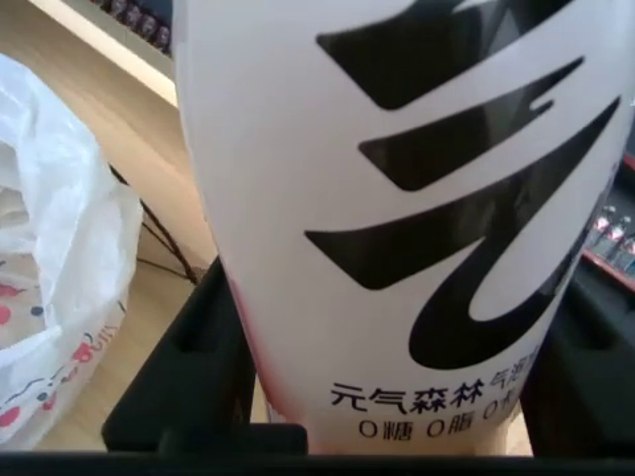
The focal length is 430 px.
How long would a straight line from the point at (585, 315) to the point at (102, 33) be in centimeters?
around 47.1 cm

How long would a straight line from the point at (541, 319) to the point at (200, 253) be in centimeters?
around 50.9 cm

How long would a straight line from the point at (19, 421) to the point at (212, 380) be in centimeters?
around 21.8 cm

